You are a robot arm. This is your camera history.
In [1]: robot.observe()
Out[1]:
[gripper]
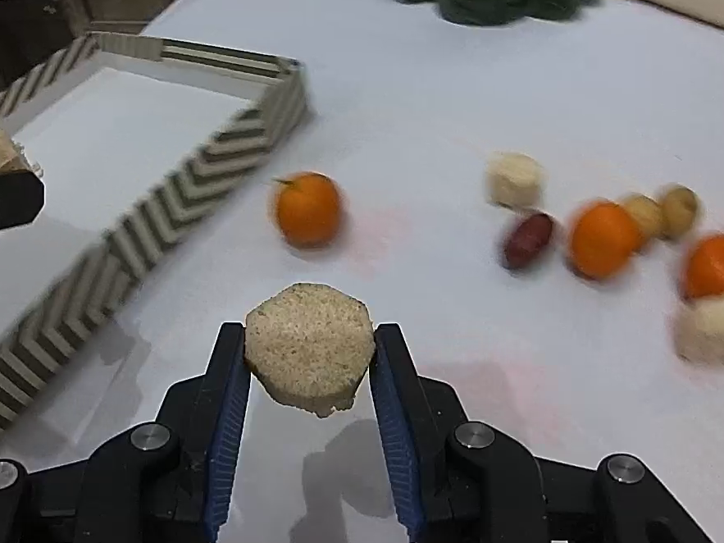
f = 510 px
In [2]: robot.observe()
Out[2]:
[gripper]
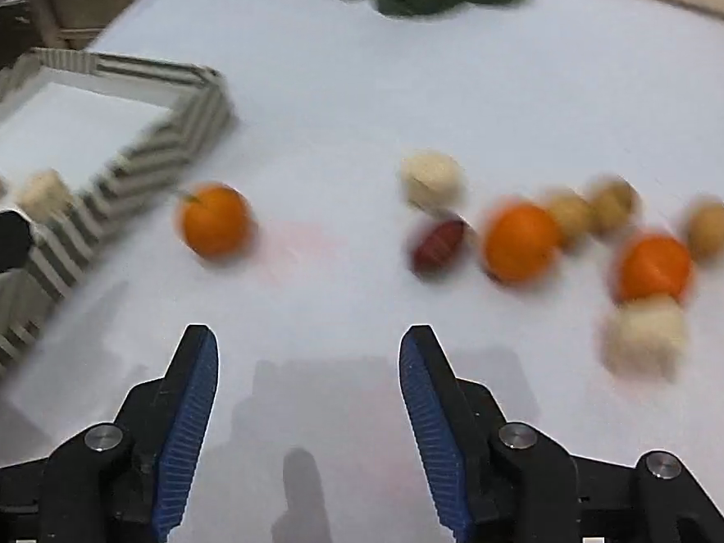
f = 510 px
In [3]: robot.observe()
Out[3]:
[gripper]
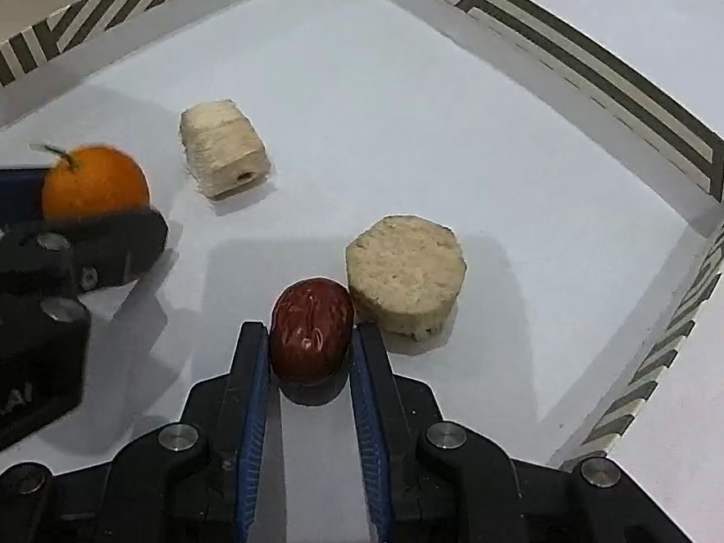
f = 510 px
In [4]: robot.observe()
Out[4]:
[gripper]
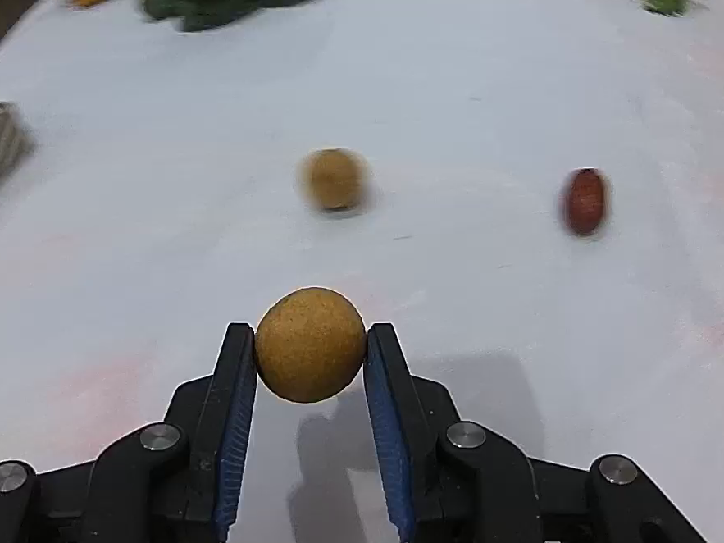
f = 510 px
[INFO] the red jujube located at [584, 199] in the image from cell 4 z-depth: 17.1 cm
